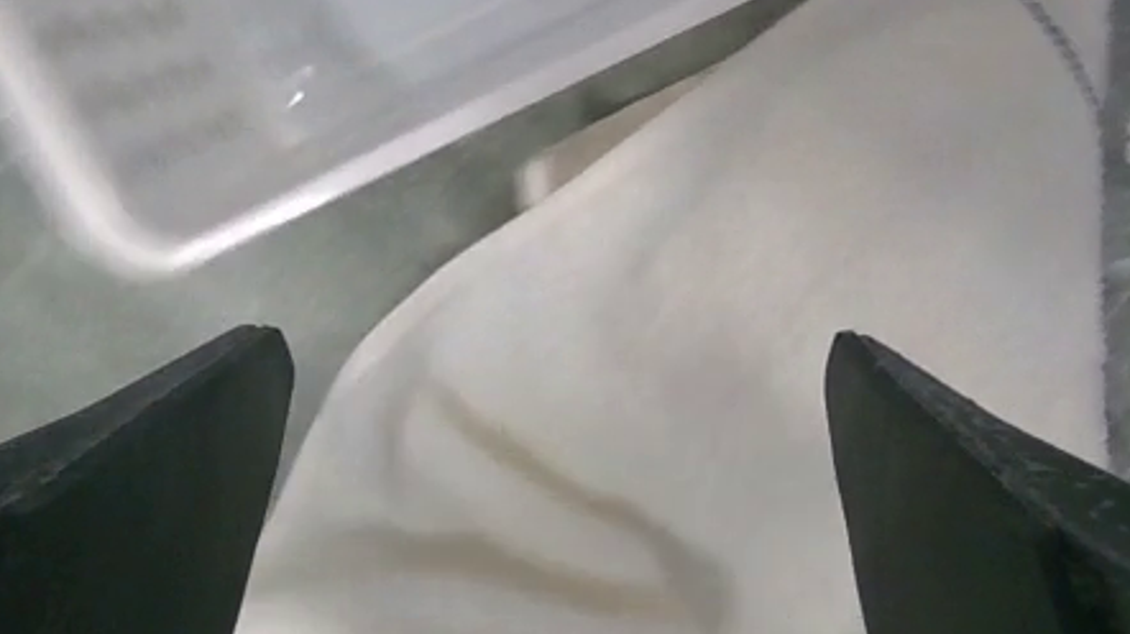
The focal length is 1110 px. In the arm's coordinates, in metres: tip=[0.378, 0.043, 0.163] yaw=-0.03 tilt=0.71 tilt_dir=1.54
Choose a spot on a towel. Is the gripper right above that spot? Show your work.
Towel: pixel (553, 604)
Where the gripper would land: (581, 184)
Gap right in the image ≈ -0.008 m
Gap up in the image ≈ -0.126 m
Image right, in the arm's axes = (cos(yaw), sin(yaw)) = (cos(-0.03), sin(-0.03)) = (1.000, -0.030)
Image up, in the arm's axes = (-sin(yaw), cos(yaw)) = (0.030, 1.000)
Move = gap right * image right + gap up * image up = -0.008 * (1.000, -0.030) + (-0.126) * (0.030, 1.000) = (-0.012, -0.126) m
Target = tip + move = (0.378, 0.043) + (-0.012, -0.126) = (0.366, -0.083) m
Distance to move = sqrt((-0.012)^2 + (-0.126)^2) = 0.127 m
Lined up (within 0.02 m)? 0.127 >= 0.02, so no
